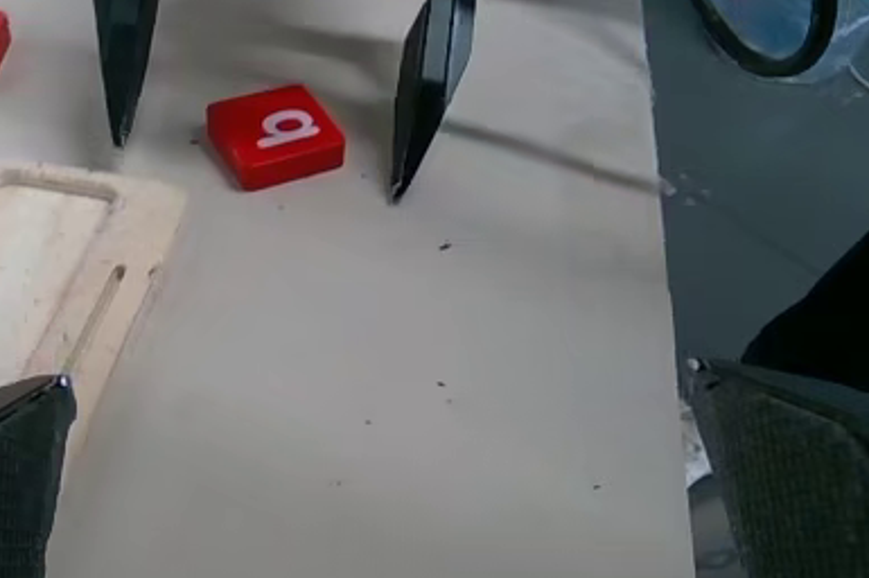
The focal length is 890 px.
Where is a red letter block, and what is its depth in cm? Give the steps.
Location: (276, 136)
Endpoints: (219, 150), (333, 122)
Span in pixels = sqrt((333 - 219)**2 + (150 - 122)**2) = 117 px
True span ~ 3.3 cm
Distance = focal length * true span / span in pixels = 890 * 3.3 / 117 = 25.1 cm
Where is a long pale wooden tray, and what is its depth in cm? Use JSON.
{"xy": [37, 265], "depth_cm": 21.3}
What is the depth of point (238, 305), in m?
0.210
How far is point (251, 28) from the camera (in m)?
0.288
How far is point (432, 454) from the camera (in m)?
0.185
